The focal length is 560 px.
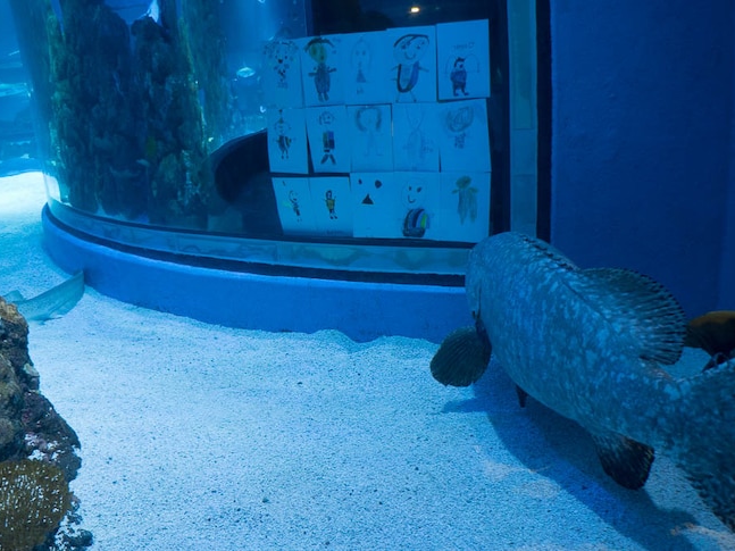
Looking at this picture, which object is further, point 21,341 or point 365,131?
point 365,131

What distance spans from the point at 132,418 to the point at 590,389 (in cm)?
313

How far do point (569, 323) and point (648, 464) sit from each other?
2.41ft

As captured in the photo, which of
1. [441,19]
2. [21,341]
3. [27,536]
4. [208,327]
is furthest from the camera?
[208,327]

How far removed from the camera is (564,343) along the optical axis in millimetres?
2905

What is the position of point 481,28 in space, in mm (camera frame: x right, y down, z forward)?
(881, -1919, 4404)

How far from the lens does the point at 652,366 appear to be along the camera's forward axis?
8.23 feet

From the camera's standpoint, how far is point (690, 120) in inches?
158

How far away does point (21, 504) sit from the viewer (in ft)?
8.85

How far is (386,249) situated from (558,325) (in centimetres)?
242

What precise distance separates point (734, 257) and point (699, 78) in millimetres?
1277

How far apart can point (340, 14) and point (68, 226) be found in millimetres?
5215

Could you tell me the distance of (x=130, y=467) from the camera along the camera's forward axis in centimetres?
347

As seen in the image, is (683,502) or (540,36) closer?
(683,502)

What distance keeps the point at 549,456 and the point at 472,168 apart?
95.8 inches

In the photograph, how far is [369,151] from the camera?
5067 millimetres

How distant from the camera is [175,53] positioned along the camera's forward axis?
18.6 ft

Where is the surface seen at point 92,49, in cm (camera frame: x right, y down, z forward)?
(-312, -257, 625)

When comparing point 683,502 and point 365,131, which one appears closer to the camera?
point 683,502

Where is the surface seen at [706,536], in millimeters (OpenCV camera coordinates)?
(1530, 1183, 2599)

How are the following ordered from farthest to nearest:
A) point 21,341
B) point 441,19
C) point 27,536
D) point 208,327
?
point 208,327 → point 441,19 → point 21,341 → point 27,536

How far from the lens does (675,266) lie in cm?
428

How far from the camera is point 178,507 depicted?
3093mm
